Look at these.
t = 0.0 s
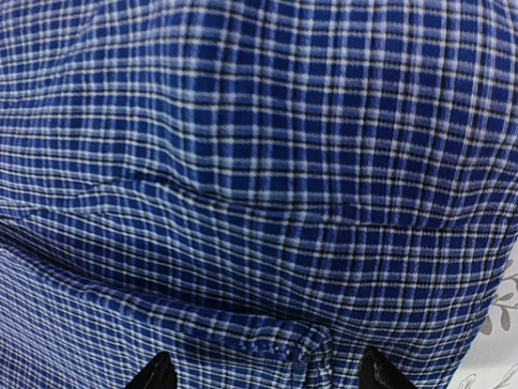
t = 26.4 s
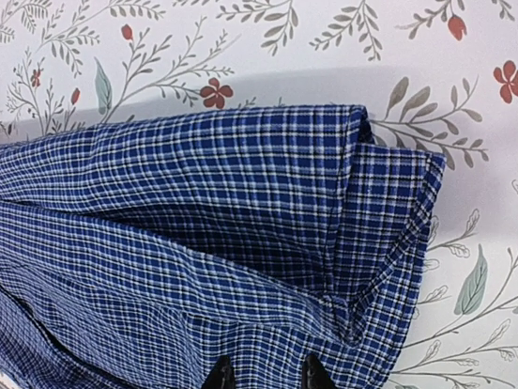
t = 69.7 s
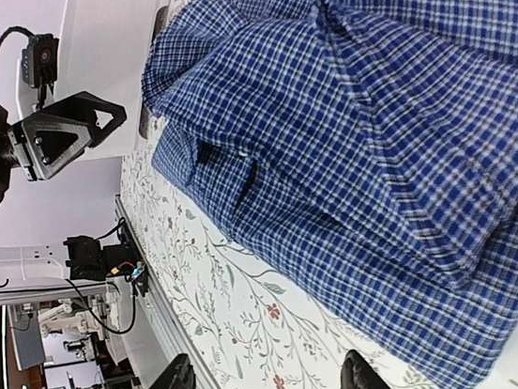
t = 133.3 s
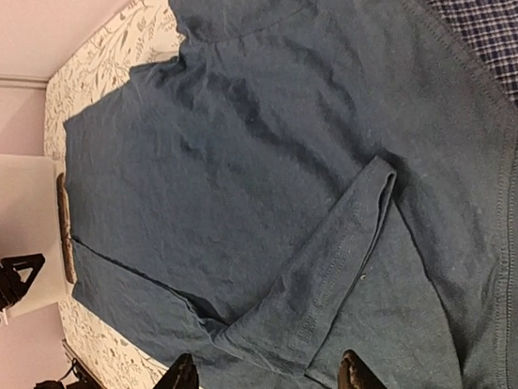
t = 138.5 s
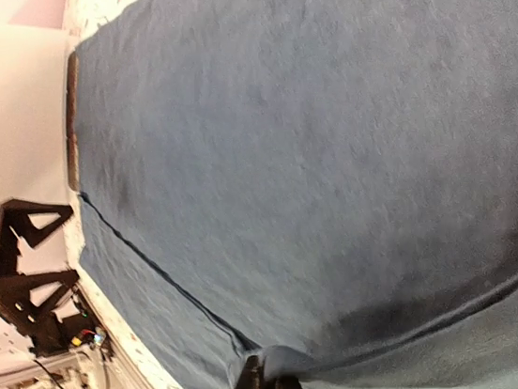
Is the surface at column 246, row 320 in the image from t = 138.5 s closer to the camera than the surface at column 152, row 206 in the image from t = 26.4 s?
No.
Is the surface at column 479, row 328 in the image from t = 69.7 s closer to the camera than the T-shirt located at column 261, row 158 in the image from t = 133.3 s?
Yes.
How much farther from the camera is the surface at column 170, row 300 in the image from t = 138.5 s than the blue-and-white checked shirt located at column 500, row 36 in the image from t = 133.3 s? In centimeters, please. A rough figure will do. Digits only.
15
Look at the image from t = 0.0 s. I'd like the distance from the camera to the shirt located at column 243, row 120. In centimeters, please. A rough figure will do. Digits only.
7
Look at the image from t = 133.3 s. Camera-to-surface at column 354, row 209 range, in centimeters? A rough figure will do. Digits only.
20
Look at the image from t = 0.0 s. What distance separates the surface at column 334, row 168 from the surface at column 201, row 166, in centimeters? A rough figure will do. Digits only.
3
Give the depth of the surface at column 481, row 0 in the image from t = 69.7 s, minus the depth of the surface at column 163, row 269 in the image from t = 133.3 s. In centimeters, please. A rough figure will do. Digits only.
-25
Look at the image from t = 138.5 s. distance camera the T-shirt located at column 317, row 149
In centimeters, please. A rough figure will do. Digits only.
15
